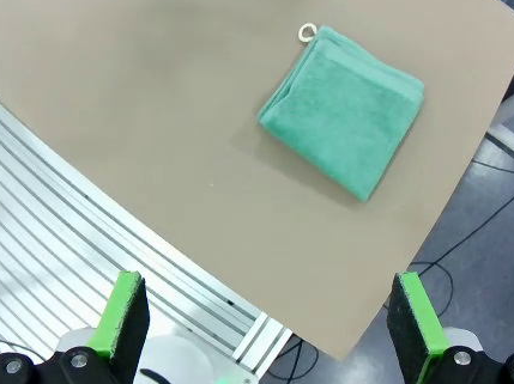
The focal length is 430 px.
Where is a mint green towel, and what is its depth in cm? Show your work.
Location: (344, 109)
Edges: (292, 70), (397, 145)
Apparent size = √((397 − 292)² + (145 − 70)²) = 129 px
True size ≈ 17.1 cm
Distance = focal length × true size / apparent size = 430 × 17.1 / 129 = 57.0 cm
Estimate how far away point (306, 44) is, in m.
0.600
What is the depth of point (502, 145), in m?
1.476
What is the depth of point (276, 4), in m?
0.615
